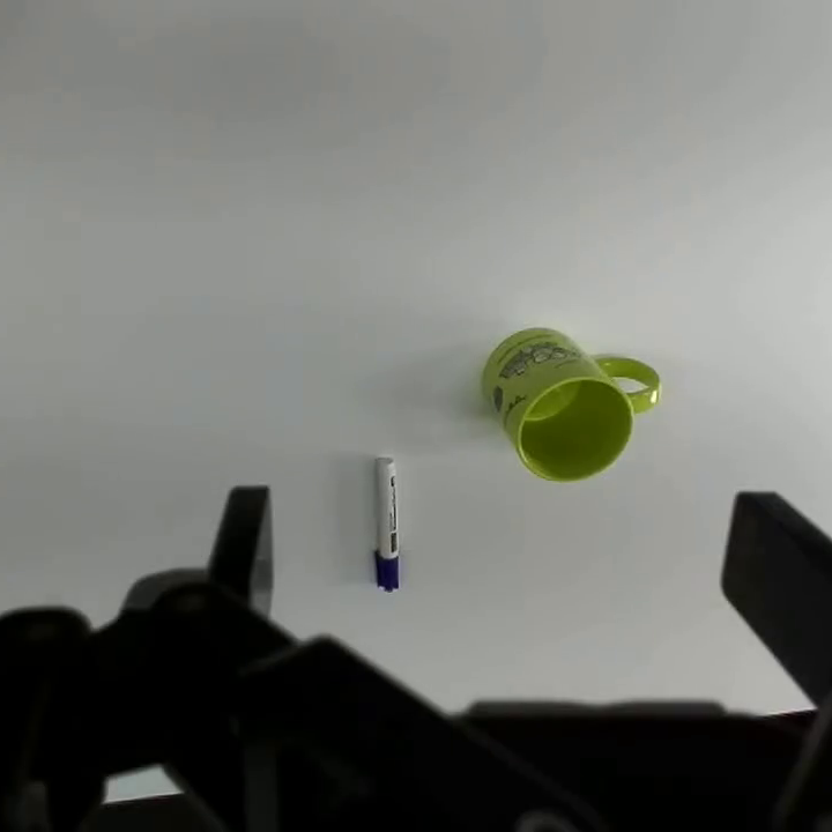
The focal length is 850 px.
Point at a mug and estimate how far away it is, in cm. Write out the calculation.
Location: (527, 365)
Edges: (482, 380), (630, 434)
Apparent span = √((630 - 482)² + (434 - 380)²) = 158 px
Real span ≈ 11.7 cm
Depth = focal length · real span / apparent span = 850 · 11.7 / 158 = 62.9 cm
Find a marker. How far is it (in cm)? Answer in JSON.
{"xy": [388, 524], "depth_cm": 72.3}
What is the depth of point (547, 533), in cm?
76.3
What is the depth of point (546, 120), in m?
0.59
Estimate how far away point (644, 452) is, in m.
0.73
